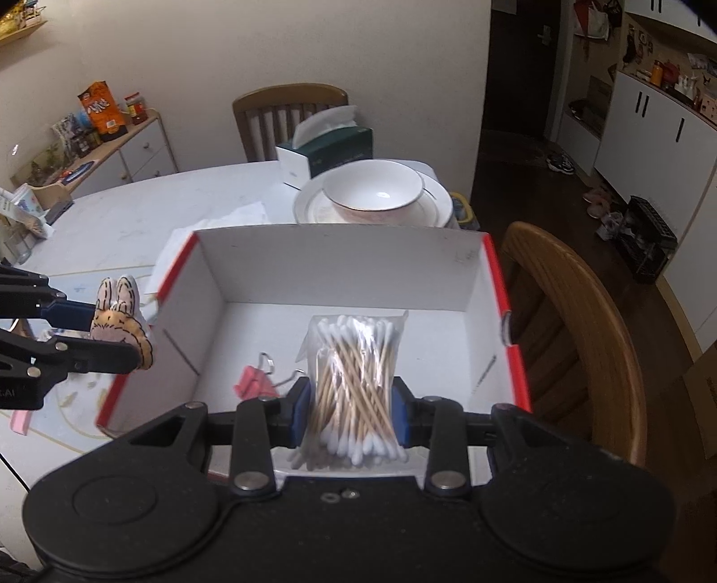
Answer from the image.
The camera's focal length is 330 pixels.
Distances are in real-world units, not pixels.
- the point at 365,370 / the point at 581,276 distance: 319 millimetres
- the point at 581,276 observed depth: 318 millimetres
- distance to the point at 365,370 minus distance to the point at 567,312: -216 millimetres
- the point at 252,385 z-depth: 273 millimetres
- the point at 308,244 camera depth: 287 millimetres
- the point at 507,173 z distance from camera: 1923 millimetres
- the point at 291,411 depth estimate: 98 millimetres
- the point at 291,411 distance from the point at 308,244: 210 millimetres
